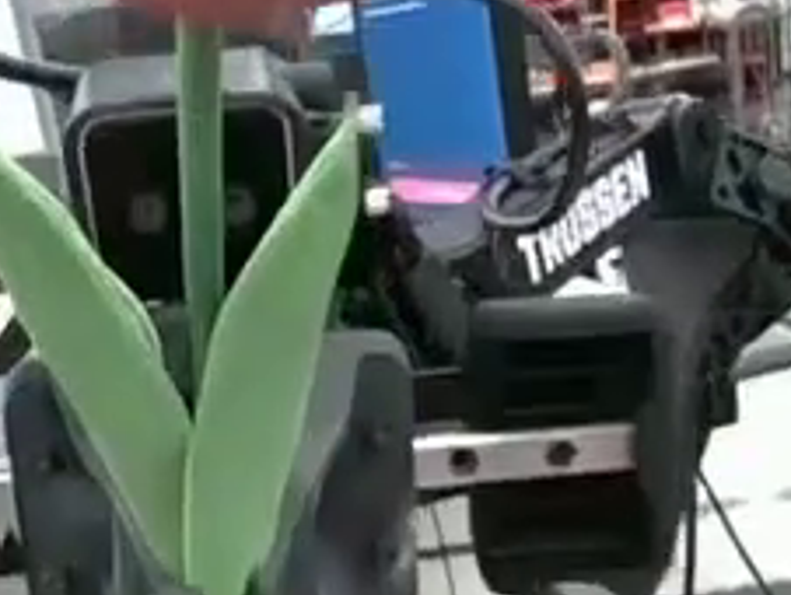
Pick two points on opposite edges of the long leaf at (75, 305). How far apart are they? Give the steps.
Actual span: about 1.3 cm
Opposite edges: (28, 331), (121, 281)
Apparent span = sqrt((121 - 28)^2 + (331 - 281)^2) = 106 px
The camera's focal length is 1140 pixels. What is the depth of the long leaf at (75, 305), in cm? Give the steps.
Distance from the camera = focal length * actual span / apparent span = 1140 * 1.3 / 106 = 14.0 cm
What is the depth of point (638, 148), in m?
0.458
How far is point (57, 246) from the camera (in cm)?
13.0
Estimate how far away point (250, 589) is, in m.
0.160
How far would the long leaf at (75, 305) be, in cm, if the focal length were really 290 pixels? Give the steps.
Distance from the camera = focal length * actual span / apparent span = 290 * 1.3 / 106 = 3.6 cm
